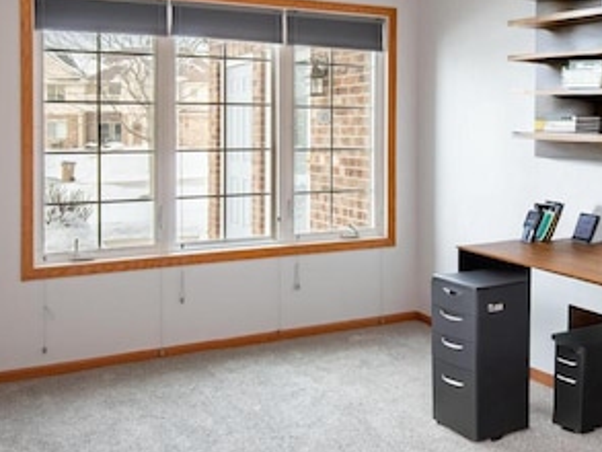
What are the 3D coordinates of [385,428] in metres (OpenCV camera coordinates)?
(0.37, 0.90, 3.59)

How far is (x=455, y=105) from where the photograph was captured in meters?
4.97

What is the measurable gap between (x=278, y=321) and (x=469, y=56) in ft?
6.56

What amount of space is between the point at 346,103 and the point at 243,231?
1098 millimetres

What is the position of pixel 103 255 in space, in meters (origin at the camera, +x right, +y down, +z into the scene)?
(-1.11, 0.17, 4.51)

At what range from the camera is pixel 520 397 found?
3.54m

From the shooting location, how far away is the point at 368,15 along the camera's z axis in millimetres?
5154

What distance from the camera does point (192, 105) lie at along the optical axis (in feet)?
15.4

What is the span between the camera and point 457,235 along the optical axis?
5.03m

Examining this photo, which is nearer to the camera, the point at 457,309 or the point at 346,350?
the point at 457,309

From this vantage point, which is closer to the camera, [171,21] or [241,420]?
[241,420]

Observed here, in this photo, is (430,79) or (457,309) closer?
(457,309)

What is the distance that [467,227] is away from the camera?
4922 mm

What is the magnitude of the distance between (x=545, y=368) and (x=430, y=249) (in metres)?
1.23

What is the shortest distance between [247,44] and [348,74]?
29.5 inches

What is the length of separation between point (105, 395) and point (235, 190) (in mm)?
1515

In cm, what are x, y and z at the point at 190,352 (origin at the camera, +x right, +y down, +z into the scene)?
(-65, 74, 471)

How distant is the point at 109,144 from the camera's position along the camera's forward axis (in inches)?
177

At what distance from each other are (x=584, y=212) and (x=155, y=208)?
2.36 meters

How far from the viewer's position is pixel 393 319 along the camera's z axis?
213 inches

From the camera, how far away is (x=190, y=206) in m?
4.77
